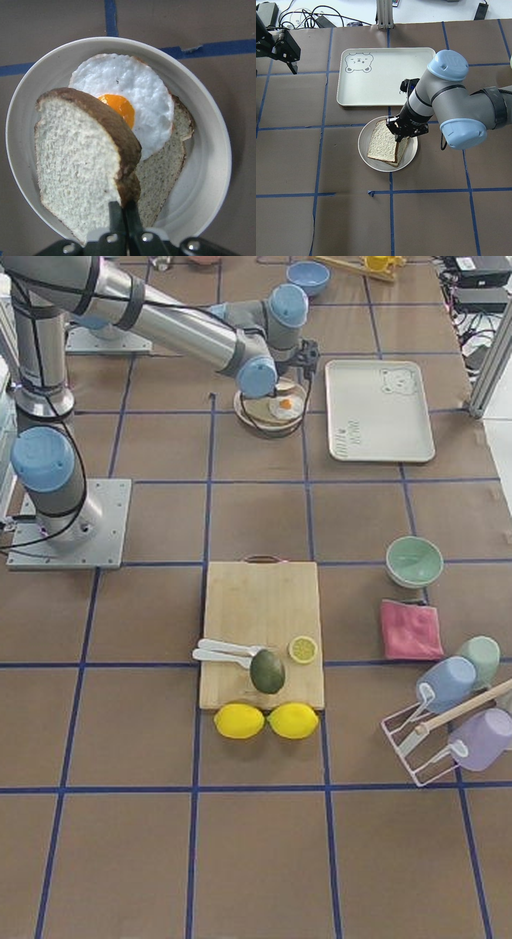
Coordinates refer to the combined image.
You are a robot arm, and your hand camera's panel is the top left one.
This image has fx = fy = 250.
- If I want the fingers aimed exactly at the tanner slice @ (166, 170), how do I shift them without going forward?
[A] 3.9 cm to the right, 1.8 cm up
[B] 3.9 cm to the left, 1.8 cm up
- [A]
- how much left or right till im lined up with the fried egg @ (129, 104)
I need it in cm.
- 0.7 cm to the right.
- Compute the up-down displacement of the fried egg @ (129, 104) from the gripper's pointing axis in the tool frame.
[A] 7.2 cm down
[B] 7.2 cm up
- [B]
